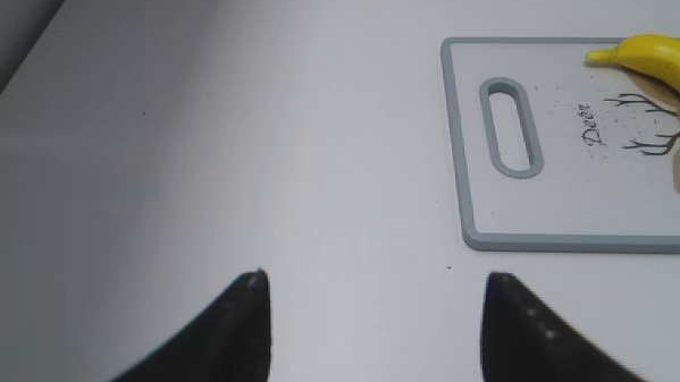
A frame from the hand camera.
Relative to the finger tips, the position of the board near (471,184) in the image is higher.
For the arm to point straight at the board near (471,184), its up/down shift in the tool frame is 3.4 in down.
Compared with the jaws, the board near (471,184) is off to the right.
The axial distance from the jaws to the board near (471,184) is 11.2 in.
